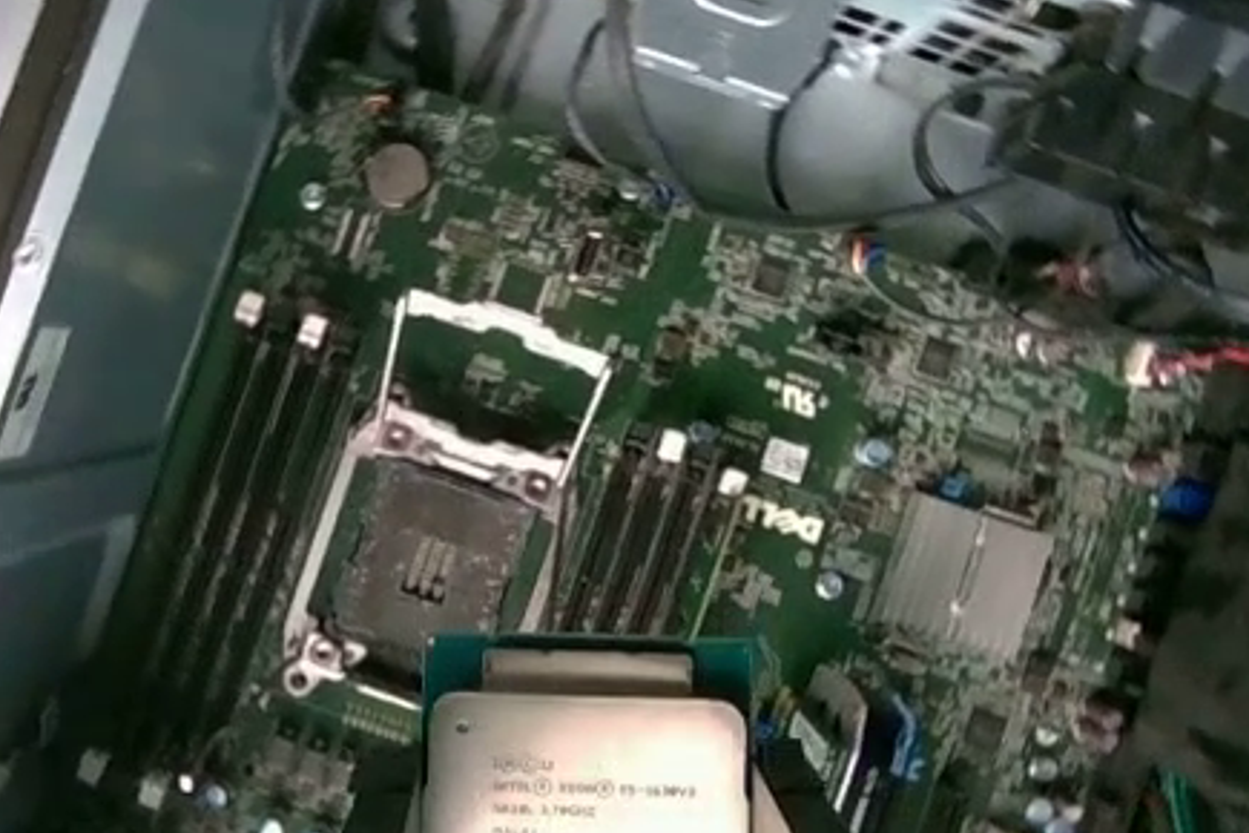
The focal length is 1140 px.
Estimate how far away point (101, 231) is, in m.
0.250
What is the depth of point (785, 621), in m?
0.359
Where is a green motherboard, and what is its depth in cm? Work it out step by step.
Location: (785, 440)
Edge pixels: (174, 459), (1100, 748)
Apparent size = sqrt((1100 - 174)**2 + (748 - 459)**2) = 970 px
True size ~ 30.5 cm
Distance from the camera = focal length * true size / apparent size = 1140 * 30.5 / 970 = 35.8 cm
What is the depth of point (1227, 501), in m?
0.329
